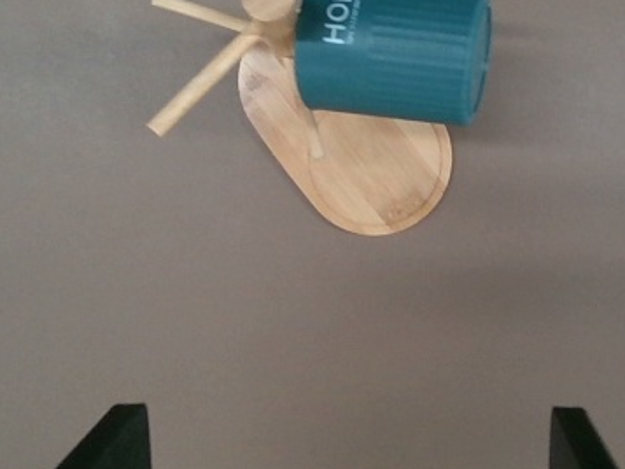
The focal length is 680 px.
Can you tell me whether pixel x=49, y=70 or pixel x=84, y=455 is closer to the camera?
pixel x=84, y=455
Which of these is closer to the viewer: pixel x=338, y=16 or pixel x=273, y=417?
pixel x=338, y=16
please estimate depth for pixel x=30, y=277
Give it in cm.
63.3 cm
Along the viewing direction, how far away is pixel x=149, y=272 in cm?
63.1 cm
Give me the range from the camera to pixel x=438, y=293. Give it in cm.
63.2 cm
Compute the norm of the vector from pixel x=49, y=70 to pixel x=273, y=417. Give it in cm.
36.8 cm
How far apart, point to point, are pixel x=84, y=455 and pixel x=30, y=277 in cm?
53.6 cm
